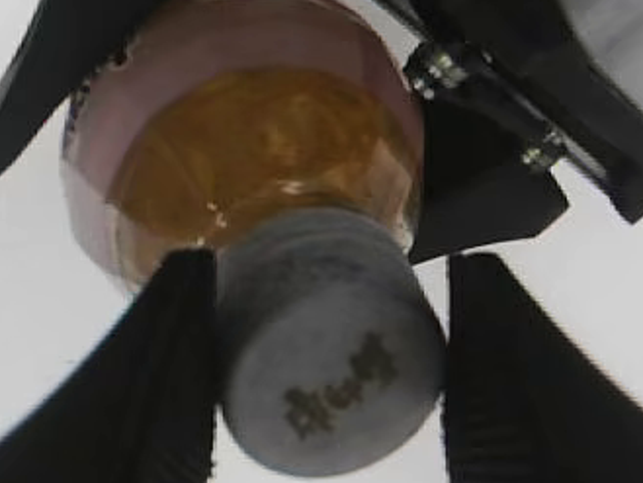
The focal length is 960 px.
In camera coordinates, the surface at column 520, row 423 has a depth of 8.4 centimeters.
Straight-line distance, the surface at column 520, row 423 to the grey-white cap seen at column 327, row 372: 3.0 centimeters.
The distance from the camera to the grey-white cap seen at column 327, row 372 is 10.8 centimeters.
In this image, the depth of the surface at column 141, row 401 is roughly 8.7 centimeters.
